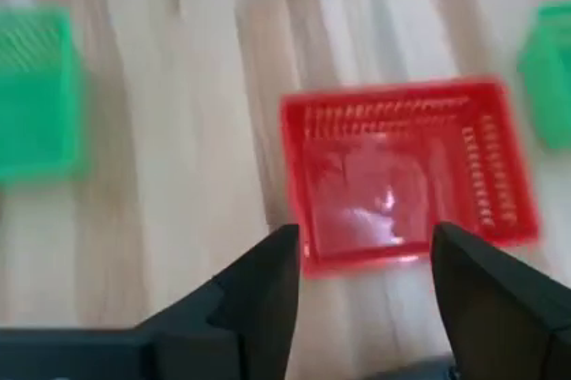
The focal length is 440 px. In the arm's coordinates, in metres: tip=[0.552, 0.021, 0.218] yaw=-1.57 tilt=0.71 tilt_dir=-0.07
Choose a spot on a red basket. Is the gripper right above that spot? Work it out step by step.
Red basket: at (409, 172)
Spot straight below the gripper: (319, 297)
Offset right in the picture ~ 0.071 m
Offset up in the picture ~ 0.096 m
Picture right, in the arm's axes = (cos(yaw), sin(yaw)) = (cos(-1.57), sin(-1.57)) = (0.001, -1.000)
Picture up, in the arm's axes = (-sin(yaw), cos(yaw)) = (1.000, 0.001)
Move = offset right * picture right + offset up * picture up = 0.071 * (0.001, -1.000) + 0.096 * (1.000, 0.001) = (0.096, -0.071) m
New position = tip + move = (0.552, 0.021) + (0.096, -0.071) = (0.648, -0.050) m
Distance to move = sqrt(0.096**2 + (-0.071)**2) = 0.119 m
Lined up (within 0.02 m)? 0.119 >= 0.02, so no
